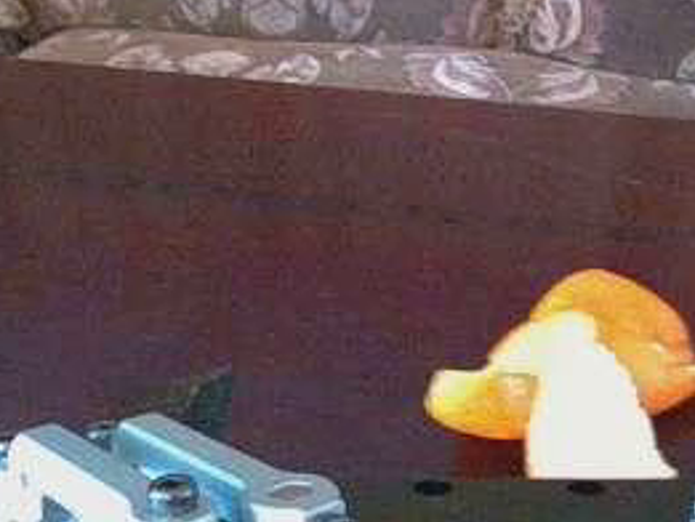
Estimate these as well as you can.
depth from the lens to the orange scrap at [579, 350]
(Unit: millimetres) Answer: 226 millimetres
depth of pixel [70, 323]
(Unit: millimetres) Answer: 284 millimetres
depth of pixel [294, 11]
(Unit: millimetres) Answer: 1307 millimetres
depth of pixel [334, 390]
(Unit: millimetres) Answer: 261 millimetres
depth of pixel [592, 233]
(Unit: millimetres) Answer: 308 millimetres
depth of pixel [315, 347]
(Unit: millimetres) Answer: 274 millimetres
